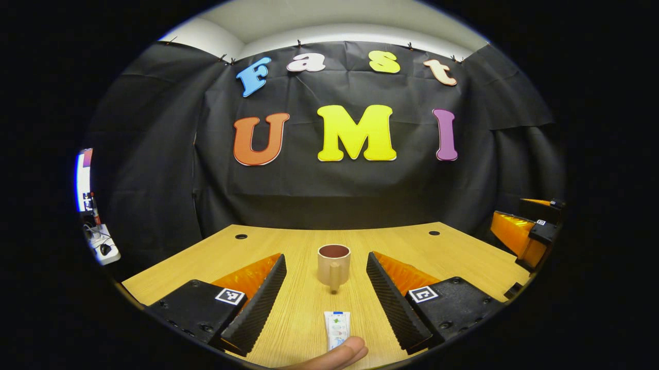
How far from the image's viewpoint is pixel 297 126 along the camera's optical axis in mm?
664

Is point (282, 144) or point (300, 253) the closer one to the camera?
point (300, 253)

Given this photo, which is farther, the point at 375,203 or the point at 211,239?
the point at 375,203

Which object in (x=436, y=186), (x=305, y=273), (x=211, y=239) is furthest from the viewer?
(x=436, y=186)

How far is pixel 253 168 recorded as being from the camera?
675 millimetres

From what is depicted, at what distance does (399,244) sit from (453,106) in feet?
2.853

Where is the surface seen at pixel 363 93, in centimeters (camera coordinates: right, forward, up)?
(17.3, 64.2, 52.0)

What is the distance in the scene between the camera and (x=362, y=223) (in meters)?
0.689

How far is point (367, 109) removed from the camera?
2.117 feet

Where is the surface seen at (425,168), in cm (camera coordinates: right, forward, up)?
(44.7, 65.3, 11.2)

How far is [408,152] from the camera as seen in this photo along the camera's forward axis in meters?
0.659

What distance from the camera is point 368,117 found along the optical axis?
0.648 metres

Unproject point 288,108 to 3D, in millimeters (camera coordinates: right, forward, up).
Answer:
(-179, 661, 429)

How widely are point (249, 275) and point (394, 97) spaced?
892mm

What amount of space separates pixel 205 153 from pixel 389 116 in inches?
35.58

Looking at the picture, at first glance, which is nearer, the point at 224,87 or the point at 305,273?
the point at 305,273

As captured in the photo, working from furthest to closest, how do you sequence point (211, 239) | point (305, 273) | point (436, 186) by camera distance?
point (436, 186)
point (211, 239)
point (305, 273)

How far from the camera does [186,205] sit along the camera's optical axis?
1.927 ft

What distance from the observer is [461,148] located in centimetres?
60.9

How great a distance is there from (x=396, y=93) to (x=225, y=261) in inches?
41.26

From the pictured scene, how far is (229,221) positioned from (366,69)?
1.146 m

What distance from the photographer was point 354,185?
66.9 cm

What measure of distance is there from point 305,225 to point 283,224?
97 millimetres
